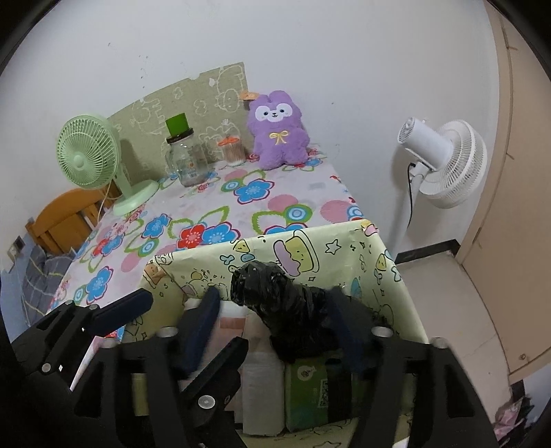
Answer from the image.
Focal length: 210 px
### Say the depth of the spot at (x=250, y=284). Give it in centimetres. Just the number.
10.6

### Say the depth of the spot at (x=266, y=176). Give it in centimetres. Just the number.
46.1

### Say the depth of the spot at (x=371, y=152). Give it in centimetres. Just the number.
61.1

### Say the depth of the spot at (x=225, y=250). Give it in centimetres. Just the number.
16.4

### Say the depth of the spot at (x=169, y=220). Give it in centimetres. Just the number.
40.5

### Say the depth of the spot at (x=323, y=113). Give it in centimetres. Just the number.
53.0

